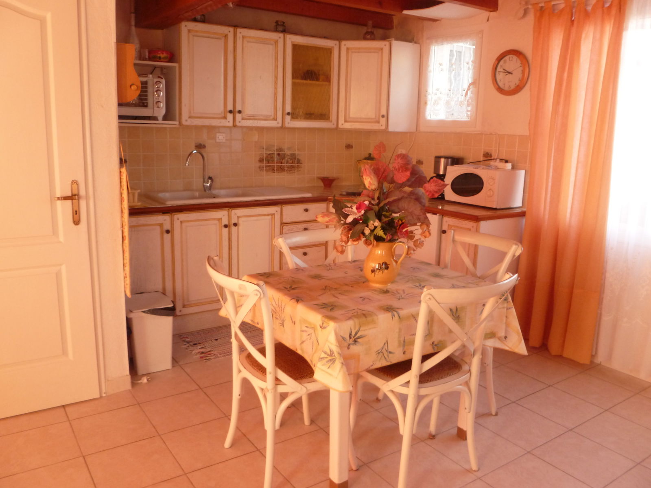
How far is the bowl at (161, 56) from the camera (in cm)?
356.4
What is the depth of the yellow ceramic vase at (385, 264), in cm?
226.8
